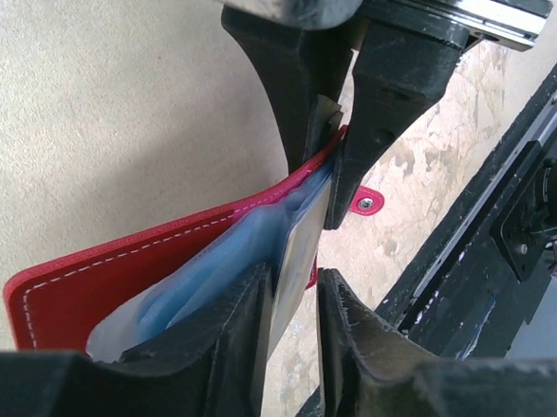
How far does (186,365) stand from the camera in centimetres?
6.3

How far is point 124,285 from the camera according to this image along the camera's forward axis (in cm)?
10.9

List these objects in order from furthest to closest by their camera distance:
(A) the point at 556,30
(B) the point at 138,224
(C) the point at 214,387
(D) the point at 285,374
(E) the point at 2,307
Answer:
1. (A) the point at 556,30
2. (D) the point at 285,374
3. (B) the point at 138,224
4. (E) the point at 2,307
5. (C) the point at 214,387

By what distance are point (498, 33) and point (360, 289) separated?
0.691 feet

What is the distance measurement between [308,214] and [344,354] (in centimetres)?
7.8

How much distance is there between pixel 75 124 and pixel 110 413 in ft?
0.555

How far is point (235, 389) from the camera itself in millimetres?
92

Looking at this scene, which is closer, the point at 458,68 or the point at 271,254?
the point at 271,254

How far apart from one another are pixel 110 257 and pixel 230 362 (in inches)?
1.60

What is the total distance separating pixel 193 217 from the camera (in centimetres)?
11.6

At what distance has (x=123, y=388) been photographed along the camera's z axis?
0.141 feet

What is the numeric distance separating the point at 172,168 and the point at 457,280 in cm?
24.5

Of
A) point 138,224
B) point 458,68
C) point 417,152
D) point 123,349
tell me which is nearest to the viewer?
point 123,349

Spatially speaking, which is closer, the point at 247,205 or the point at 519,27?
the point at 519,27

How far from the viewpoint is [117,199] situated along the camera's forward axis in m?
0.195

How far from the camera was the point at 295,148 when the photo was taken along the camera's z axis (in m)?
0.153

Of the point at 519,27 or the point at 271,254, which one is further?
the point at 271,254

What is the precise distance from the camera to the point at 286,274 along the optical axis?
0.149 m

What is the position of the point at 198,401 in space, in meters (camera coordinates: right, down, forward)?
(-0.012, 0.029, 0.063)

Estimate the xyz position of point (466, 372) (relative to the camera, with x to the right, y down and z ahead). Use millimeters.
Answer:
(15, 13, 31)

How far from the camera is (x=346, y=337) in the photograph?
0.263ft

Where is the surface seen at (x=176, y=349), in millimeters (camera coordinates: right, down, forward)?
(-18, 26, 76)

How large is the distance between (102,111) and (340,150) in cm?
11.3
